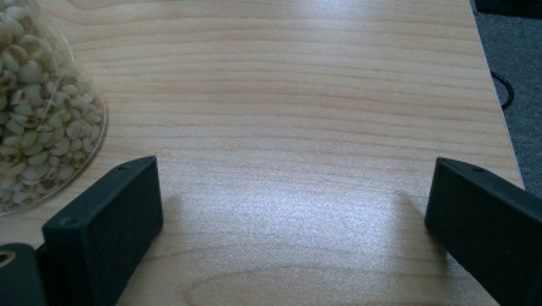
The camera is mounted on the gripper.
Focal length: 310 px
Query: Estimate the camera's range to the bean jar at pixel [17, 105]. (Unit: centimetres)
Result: 7.8 centimetres
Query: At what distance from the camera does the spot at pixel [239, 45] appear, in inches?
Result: 5.4 inches
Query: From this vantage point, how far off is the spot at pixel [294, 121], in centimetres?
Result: 11.8 centimetres
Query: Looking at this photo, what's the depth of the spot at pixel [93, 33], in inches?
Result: 5.5 inches
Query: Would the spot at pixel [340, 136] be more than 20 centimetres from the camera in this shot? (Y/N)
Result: N
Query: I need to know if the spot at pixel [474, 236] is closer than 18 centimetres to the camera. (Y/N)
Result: Y
